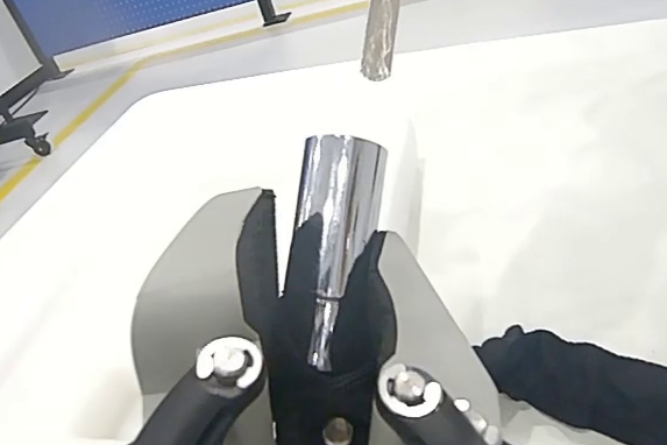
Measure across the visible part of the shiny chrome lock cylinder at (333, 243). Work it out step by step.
Actual span ≈ 4.9 cm
Edges: (317, 370), (348, 135)
Span in pixels = √((348 − 317)² + (370 − 135)²) = 237 px
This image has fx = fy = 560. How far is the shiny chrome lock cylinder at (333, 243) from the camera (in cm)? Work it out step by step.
Depth = focal length × actual span / span in pixels = 560 × 4.9 / 237 = 11.6 cm
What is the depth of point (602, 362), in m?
0.222
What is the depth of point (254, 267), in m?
0.106
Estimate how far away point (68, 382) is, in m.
0.263
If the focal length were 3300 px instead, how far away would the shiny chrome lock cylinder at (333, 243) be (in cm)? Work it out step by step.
Depth = focal length × actual span / span in pixels = 3300 × 4.9 / 237 = 68.2 cm
